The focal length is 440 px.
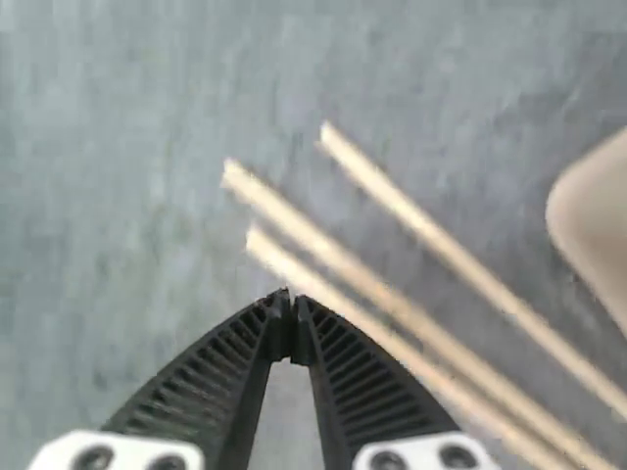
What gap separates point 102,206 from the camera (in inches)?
6.49

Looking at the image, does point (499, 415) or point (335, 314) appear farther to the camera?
point (499, 415)

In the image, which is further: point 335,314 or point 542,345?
point 542,345

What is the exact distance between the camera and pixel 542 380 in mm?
148

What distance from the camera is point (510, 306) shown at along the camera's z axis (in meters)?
0.148

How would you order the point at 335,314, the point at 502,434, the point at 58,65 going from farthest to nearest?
1. the point at 58,65
2. the point at 502,434
3. the point at 335,314

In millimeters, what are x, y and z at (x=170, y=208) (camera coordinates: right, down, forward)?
(-56, -10, 162)

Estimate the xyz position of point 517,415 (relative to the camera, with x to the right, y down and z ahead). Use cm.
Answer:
(6.5, 6.0, 14.8)

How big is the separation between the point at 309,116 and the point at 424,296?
0.075m

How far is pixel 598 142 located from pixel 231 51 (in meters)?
0.129

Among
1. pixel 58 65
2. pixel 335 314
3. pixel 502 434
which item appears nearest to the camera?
pixel 335 314

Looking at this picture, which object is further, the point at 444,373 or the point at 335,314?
the point at 444,373

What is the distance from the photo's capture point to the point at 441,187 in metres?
0.150

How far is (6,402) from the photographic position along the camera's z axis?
164mm

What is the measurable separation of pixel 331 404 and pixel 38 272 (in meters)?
0.135

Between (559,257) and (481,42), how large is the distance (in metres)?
0.076

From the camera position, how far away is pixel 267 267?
0.159 metres

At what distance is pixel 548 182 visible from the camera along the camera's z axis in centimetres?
14.6

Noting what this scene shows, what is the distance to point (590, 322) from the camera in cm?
14.5

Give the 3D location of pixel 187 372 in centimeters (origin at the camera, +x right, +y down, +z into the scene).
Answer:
(-2.9, 2.9, 9.4)

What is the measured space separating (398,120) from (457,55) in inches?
1.14

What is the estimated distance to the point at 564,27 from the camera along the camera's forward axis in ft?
0.480

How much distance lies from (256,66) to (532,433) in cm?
15.7
